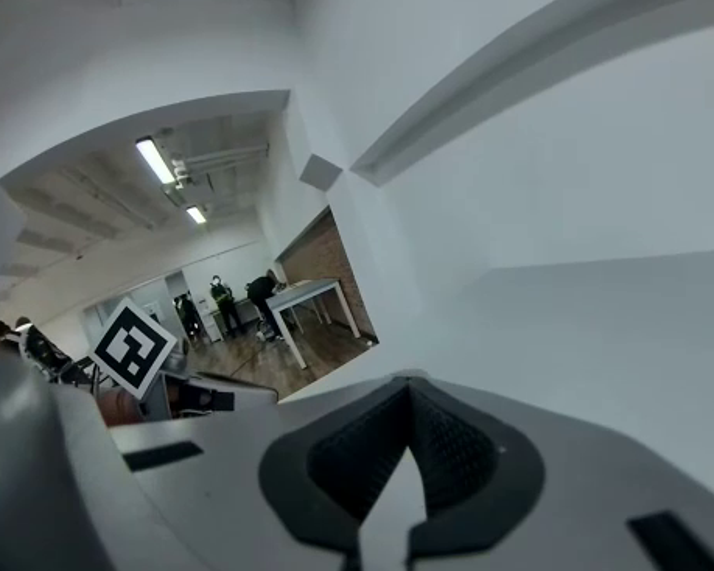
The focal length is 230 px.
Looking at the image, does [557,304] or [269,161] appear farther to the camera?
[269,161]

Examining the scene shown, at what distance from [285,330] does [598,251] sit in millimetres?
2585

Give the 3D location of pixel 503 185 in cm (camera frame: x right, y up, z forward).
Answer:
(52.5, 36.3, 70.0)

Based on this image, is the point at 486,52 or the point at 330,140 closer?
the point at 486,52

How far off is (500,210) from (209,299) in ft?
22.503

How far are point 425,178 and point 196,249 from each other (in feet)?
21.578

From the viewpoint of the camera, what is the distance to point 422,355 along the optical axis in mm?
519

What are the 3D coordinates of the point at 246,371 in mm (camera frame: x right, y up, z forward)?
(-1630, -1247, 3337)

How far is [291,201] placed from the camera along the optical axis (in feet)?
9.123

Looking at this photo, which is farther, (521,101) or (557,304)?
(521,101)

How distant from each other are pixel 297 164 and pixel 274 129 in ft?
5.108

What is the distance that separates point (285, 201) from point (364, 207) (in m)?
2.050

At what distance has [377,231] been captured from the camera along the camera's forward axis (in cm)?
138.2

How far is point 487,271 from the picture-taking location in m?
0.912

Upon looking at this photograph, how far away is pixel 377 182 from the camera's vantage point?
1352mm

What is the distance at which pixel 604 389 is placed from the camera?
0.644ft

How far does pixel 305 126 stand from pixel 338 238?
3.856ft

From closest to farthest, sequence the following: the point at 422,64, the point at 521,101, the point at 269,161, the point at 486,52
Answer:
1. the point at 486,52
2. the point at 521,101
3. the point at 422,64
4. the point at 269,161

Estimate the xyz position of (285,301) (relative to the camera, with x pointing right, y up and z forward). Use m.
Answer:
(-0.780, -0.173, 2.590)

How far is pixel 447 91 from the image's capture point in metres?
0.646

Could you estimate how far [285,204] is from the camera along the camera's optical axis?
308.6 centimetres

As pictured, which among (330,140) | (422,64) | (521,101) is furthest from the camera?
(330,140)

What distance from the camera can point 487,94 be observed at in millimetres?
580
